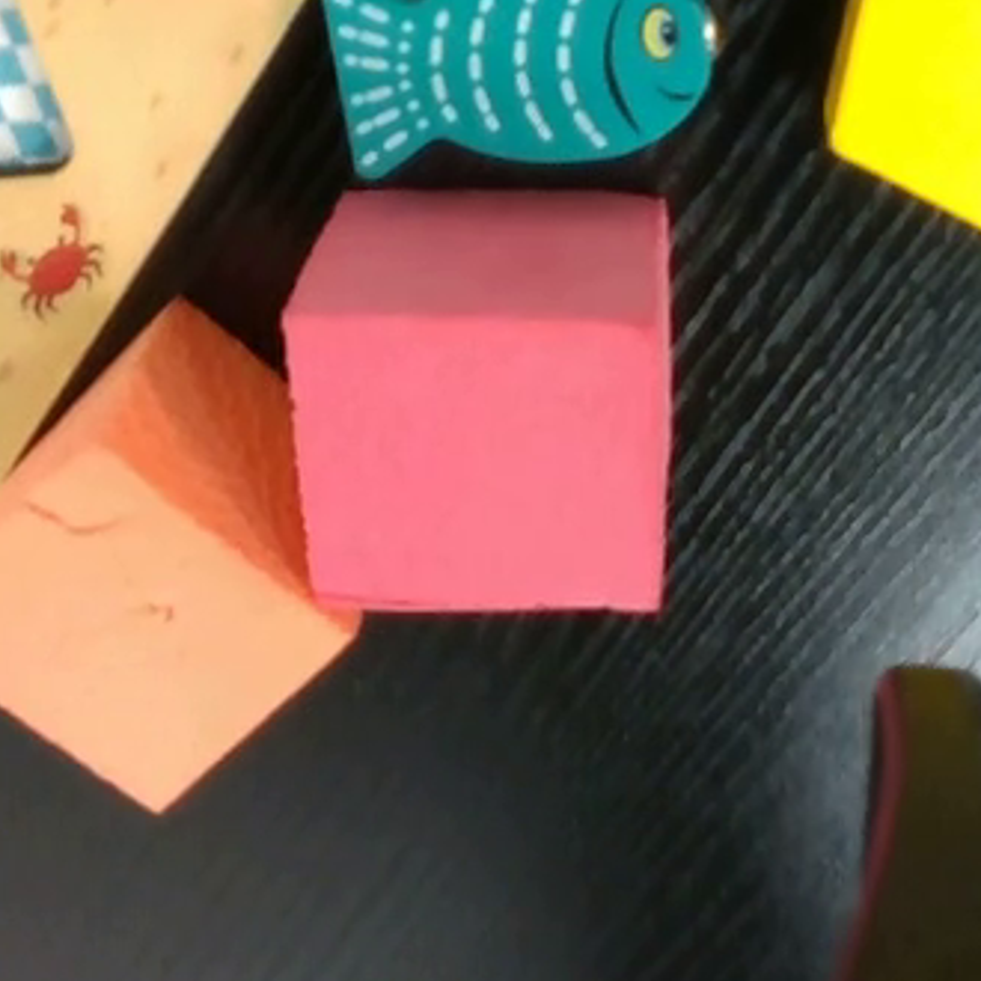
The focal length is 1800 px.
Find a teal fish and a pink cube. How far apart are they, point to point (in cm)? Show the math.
Teal fish: at (524, 60), depth: about 18.7 cm
Pink cube: at (483, 396), depth: about 17.8 cm
Difference across the image: about 3.5 cm
Depth difference = 18.7 - 17.8 = 0.9 cm
Distance = sqrt(difference across the image^2 + depth difference^2) = sqrt(3.5^2 + 0.9^2) = 3.6 cm
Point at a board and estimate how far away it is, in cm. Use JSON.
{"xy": [185, 69], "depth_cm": 19.5}
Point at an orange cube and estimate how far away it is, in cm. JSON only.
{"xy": [126, 575], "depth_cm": 18.9}
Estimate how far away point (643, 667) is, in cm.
23.3
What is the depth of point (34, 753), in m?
0.24
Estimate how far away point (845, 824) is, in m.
0.24
